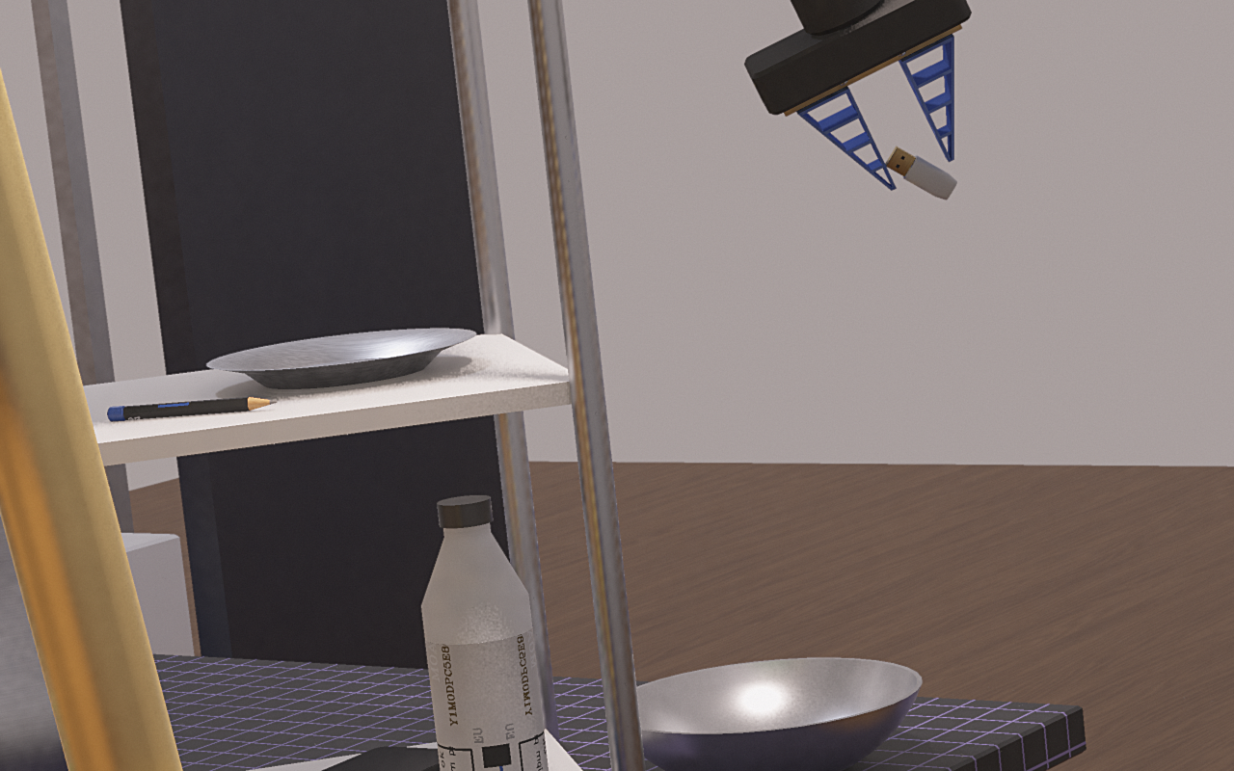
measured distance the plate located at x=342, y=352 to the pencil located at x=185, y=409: 0.6 ft
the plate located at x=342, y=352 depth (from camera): 6.7 ft
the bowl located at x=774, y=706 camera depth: 6.9 ft
